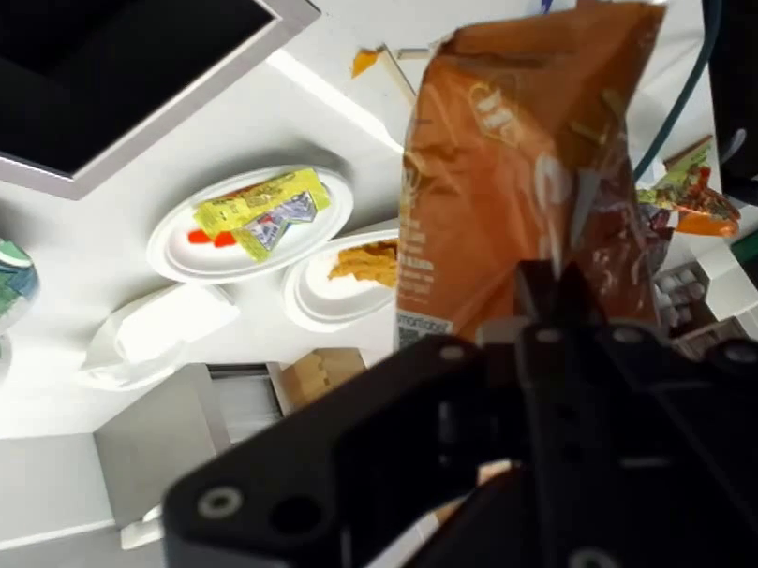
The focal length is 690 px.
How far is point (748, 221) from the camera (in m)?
1.253
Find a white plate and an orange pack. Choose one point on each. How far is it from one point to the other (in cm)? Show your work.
White plate: pixel (204, 265), depth: about 51.9 cm
Orange pack: pixel (516, 168), depth: about 15.9 cm
Gap in the image plane: about 18.9 cm
Depth gap = 51.9 - 15.9 = 36.0 cm
Total distance = sqrt(gap in the image plane^2 + depth gap^2) = sqrt(18.9^2 + 36.0^2) = 40.7 cm
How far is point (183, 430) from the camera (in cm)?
70.2
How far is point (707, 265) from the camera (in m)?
1.350
